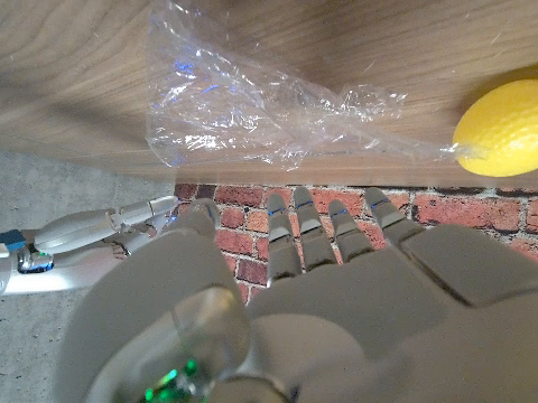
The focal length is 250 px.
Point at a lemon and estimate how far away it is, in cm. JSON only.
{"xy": [519, 124], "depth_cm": 15.4}
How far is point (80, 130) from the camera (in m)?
0.39
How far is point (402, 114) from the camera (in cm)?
23.4
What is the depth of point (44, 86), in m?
0.25
